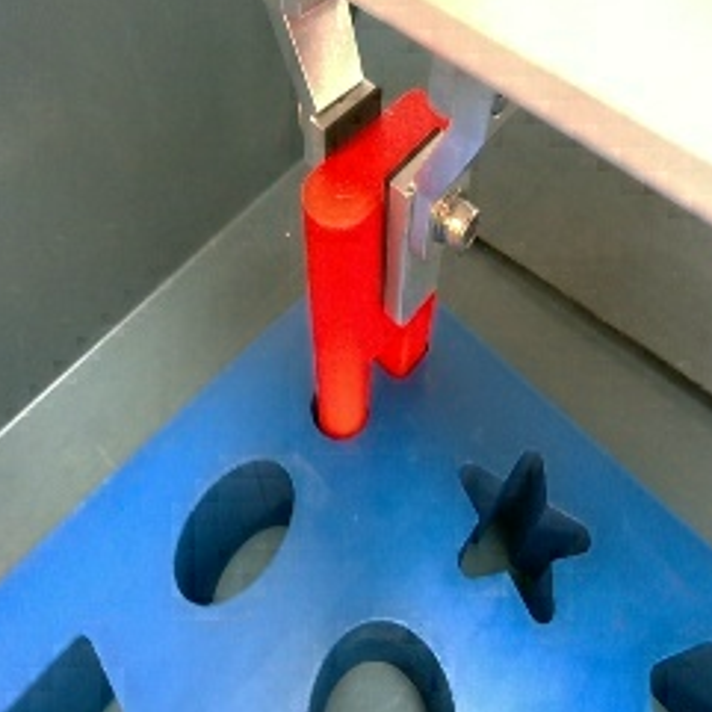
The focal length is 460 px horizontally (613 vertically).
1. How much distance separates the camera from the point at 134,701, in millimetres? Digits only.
131
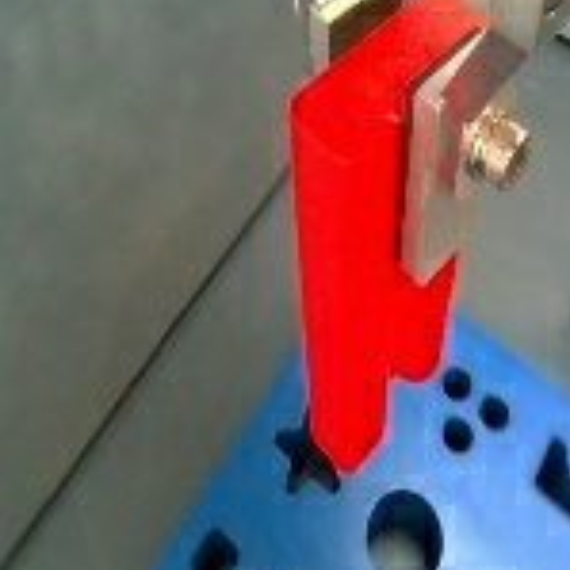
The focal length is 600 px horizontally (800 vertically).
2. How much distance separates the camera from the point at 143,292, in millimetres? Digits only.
437
